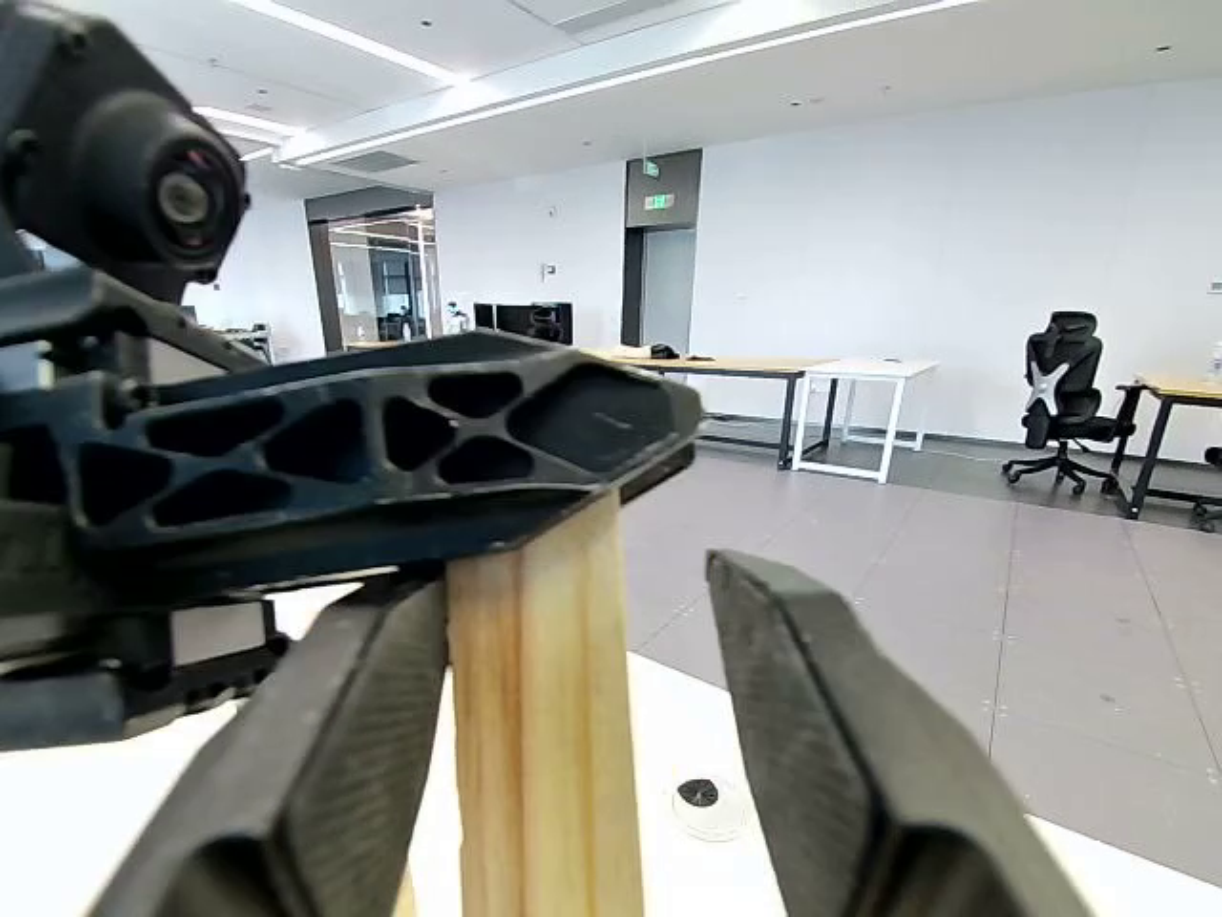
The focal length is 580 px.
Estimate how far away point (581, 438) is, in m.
0.085
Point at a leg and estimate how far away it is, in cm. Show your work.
Position in the image: (537, 610)
Edge pixels: (455, 714), (626, 705)
Size in the image = √((626 - 455)² + (714 - 705)²) = 171 px
True size ≈ 2.9 cm
Depth = focal length × true size / size in the image = 580 × 2.9 / 171 = 9.8 cm
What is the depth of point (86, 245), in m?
0.124
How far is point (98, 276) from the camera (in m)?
0.093
